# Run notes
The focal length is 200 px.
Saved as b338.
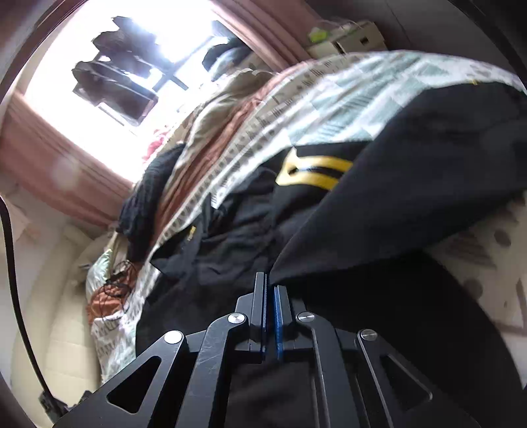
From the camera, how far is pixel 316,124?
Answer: Roughly 340mm.
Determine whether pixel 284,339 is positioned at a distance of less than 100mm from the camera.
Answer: Yes.
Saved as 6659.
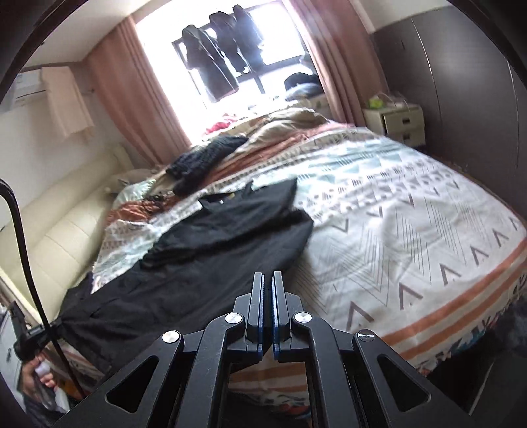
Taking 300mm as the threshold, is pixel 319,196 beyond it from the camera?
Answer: Yes.
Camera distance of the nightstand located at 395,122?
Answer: Roughly 1073mm.
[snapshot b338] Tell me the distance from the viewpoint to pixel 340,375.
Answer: Roughly 45mm.
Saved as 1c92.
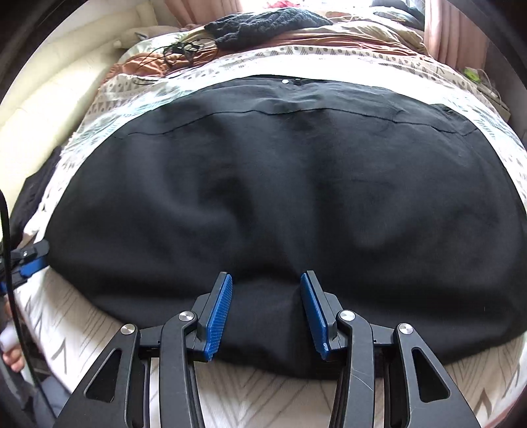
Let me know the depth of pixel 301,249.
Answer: Roughly 109mm.
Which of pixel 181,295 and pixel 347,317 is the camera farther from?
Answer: Pixel 181,295.
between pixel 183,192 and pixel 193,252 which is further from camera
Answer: Pixel 183,192.
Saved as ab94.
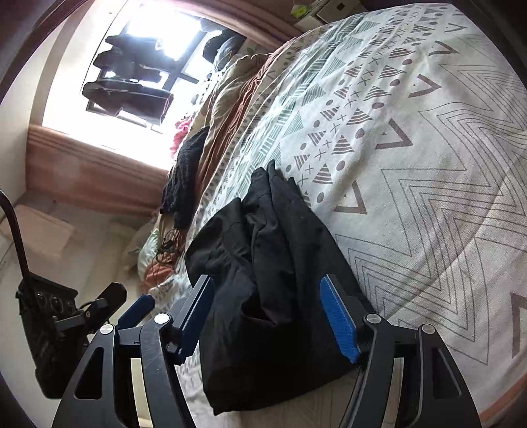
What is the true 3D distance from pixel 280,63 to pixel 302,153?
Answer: Roughly 501mm.
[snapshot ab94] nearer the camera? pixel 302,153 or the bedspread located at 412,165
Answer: The bedspread located at 412,165.
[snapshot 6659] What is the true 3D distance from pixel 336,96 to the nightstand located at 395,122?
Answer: Roughly 507mm.
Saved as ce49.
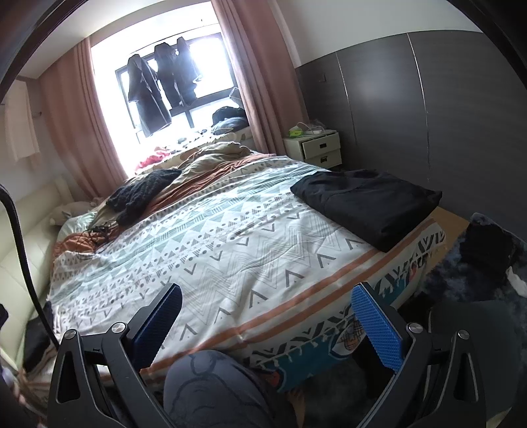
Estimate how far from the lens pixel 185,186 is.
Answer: Roughly 1141mm.
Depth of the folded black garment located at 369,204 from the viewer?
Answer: Roughly 448mm.
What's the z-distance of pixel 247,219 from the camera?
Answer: Roughly 656mm.
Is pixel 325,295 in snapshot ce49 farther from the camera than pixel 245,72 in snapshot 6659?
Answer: No.
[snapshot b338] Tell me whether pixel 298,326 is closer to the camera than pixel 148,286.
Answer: Yes.
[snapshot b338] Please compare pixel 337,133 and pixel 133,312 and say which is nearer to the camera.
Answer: Pixel 337,133.
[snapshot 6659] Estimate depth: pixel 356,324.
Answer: Roughly 220mm.
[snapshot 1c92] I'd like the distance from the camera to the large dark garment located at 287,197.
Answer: Roughly 124mm.
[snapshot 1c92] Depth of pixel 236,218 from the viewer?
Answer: Roughly 121mm.
